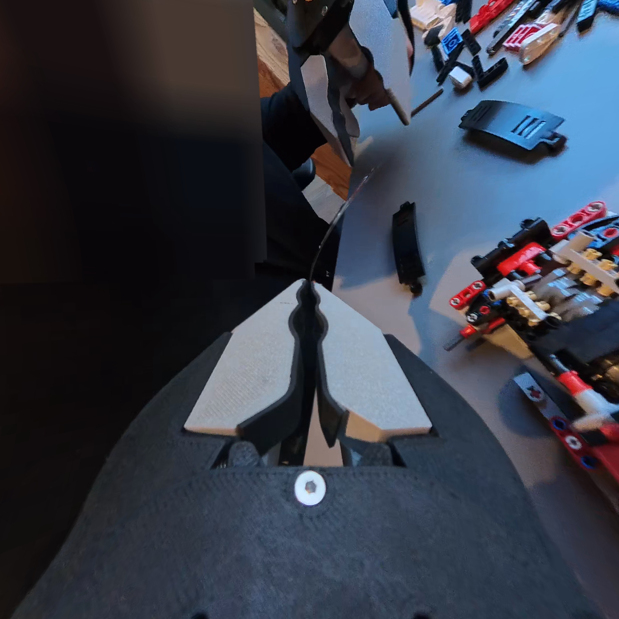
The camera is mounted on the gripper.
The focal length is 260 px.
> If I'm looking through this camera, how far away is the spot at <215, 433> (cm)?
Close to 6 cm.
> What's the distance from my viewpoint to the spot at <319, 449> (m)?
Depth: 0.26 m.
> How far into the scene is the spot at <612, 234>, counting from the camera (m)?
0.13 m.
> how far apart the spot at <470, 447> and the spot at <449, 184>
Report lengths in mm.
That's roughly 252 mm.
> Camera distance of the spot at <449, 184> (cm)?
The camera is 24 cm from the spot at <449, 184>.
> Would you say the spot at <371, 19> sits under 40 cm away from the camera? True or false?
True.
